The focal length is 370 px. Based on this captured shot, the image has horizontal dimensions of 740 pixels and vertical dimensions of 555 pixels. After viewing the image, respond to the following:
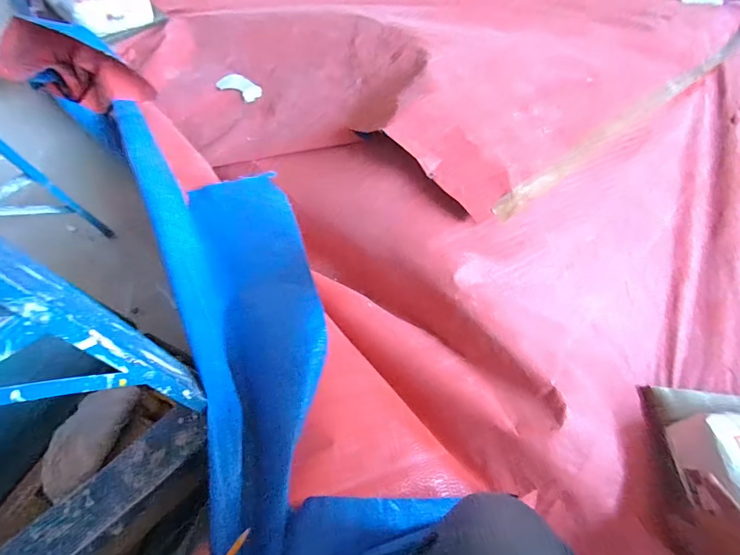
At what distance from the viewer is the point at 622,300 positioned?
0.87 m

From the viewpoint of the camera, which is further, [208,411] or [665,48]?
[665,48]

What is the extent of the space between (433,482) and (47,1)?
2130 mm

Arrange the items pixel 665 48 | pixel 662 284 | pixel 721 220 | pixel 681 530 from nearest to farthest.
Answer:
pixel 681 530
pixel 662 284
pixel 721 220
pixel 665 48

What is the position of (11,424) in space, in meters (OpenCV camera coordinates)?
(-0.745, 0.306, 0.770)

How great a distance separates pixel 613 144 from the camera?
1.01 metres

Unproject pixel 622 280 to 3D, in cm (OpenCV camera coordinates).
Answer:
(60.4, 0.8, 88.7)

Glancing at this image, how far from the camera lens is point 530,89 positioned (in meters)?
1.02

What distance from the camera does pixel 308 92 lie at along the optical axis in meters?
1.15

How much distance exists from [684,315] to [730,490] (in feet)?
1.40

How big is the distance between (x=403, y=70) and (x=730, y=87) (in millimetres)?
1202

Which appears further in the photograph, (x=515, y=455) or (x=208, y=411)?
(x=515, y=455)

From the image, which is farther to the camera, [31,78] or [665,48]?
[665,48]

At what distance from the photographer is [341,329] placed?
0.76 meters

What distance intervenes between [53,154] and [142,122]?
0.95 meters

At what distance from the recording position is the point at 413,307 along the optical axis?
0.82 m

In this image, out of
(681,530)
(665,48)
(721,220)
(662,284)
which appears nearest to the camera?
(681,530)

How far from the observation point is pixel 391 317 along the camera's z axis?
0.78 metres

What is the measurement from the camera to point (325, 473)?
52.6 cm

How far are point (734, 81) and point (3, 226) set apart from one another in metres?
2.27

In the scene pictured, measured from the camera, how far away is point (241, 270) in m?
0.67

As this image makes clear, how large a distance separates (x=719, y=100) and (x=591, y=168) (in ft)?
2.58

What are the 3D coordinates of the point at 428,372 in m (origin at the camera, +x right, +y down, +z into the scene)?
(0.112, 0.184, 0.717)
